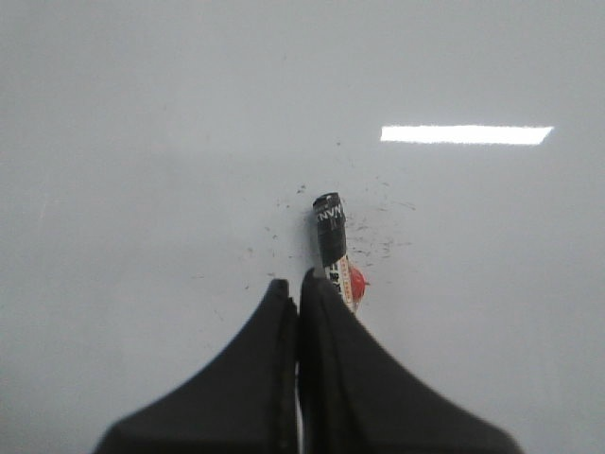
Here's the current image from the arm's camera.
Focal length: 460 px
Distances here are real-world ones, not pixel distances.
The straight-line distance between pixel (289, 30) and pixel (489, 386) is 286 mm.
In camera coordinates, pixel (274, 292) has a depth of 114 mm.
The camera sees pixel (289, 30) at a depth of 316 mm.
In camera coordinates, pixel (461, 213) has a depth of 323 mm.
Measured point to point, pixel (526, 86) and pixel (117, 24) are 280 mm apart.
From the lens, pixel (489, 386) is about 334 mm away.
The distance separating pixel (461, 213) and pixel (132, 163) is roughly 238 mm.
